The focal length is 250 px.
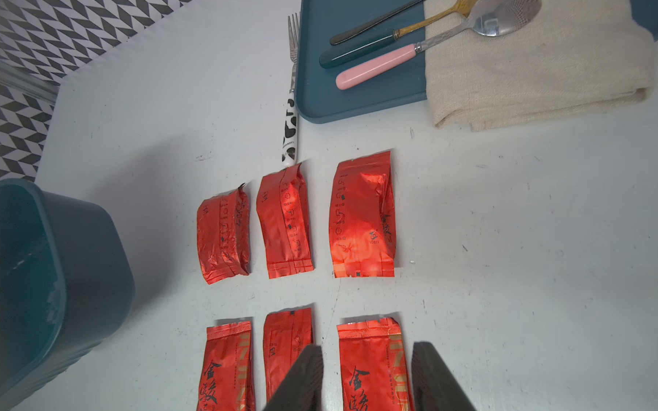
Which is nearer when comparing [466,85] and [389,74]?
[466,85]

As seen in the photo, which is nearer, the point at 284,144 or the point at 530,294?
the point at 530,294

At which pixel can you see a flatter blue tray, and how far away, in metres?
(324, 98), 0.269 metres

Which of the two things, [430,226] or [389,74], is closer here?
[430,226]

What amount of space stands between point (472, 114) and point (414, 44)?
0.088 meters

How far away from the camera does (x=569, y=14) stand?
0.563ft

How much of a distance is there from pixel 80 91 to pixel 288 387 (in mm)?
745

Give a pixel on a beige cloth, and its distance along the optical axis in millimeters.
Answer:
(532, 71), 172 millimeters

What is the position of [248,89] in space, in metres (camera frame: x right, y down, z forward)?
(-0.103, -0.141, 0.330)

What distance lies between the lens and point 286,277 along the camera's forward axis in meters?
0.245

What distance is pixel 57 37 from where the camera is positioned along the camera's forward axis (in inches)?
20.95

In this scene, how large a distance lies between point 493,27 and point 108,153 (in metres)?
0.568

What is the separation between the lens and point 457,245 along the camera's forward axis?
185 mm

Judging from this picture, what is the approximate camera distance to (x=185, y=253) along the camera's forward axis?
0.312 metres

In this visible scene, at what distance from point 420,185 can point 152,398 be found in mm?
365

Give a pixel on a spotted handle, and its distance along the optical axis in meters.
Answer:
[292, 109], 0.284 meters

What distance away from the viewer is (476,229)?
182 millimetres

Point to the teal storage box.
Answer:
[40, 272]

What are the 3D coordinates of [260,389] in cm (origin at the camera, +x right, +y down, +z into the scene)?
(-6.3, 16.1, 23.1)

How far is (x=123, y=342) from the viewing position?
0.327 m

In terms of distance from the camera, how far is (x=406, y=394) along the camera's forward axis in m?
0.171
